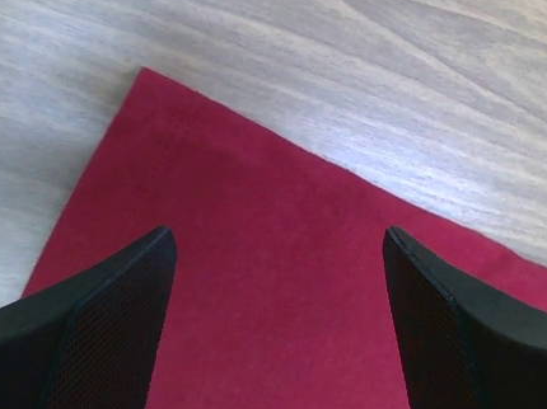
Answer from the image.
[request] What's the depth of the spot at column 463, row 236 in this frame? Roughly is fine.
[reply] 23 centimeters
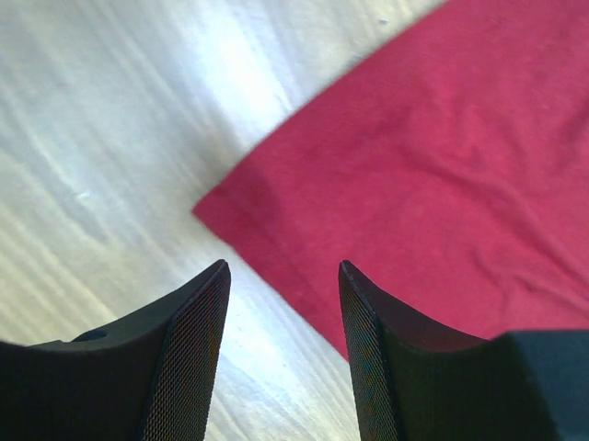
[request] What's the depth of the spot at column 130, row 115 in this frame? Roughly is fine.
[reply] 17 centimeters
